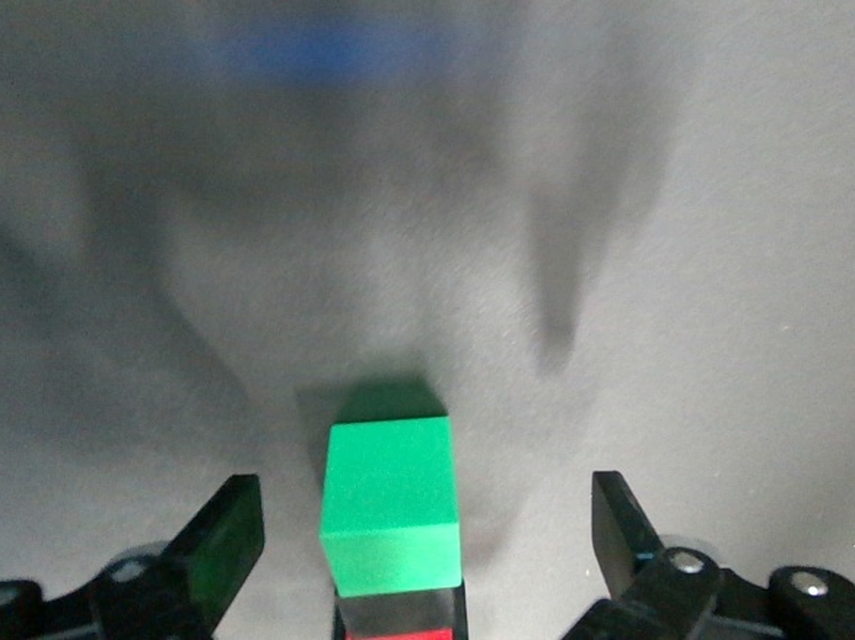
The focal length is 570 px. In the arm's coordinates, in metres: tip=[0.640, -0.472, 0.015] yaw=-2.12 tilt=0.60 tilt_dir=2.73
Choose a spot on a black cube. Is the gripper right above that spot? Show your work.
Black cube: at (403, 610)
Going straight down, the gripper lands at: (428, 510)
Error right in the image: about -0.011 m
Error up in the image: about -0.030 m
Image right, in the arm's axes = (cos(yaw), sin(yaw)) = (cos(-2.12), sin(-2.12)) = (-0.522, -0.853)
Image up, in the arm's axes = (-sin(yaw), cos(yaw)) = (0.853, -0.522)
Move = error right * image right + error up * image up = -0.011 * (-0.522, -0.853) + (-0.030) * (0.853, -0.522) = (-0.020, 0.025) m
New position = tip + move = (0.640, -0.472) + (-0.020, 0.025) = (0.620, -0.447) m
Length of the move = sqrt((-0.020)^2 + 0.025^2) = 0.032 m
Lined up (within 0.02 m)? 0.032 >= 0.02, so no
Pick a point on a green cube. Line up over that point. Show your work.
Green cube: at (390, 500)
Going straight down, the gripper lands at: (428, 510)
Error right in the image: about -0.008 m
Error up in the image: about 0.023 m
Image right, in the arm's axes = (cos(yaw), sin(yaw)) = (cos(-2.12), sin(-2.12)) = (-0.522, -0.853)
Image up, in the arm's axes = (-sin(yaw), cos(yaw)) = (0.853, -0.522)
Move = error right * image right + error up * image up = -0.008 * (-0.522, -0.853) + 0.023 * (0.853, -0.522) = (0.024, -0.005) m
New position = tip + move = (0.640, -0.472) + (0.024, -0.005) = (0.664, -0.477) m
Length of the move = sqrt(0.024^2 + (-0.005)^2) = 0.025 m
Already lined up (within 0.02 m)? 0.025 >= 0.02, so no
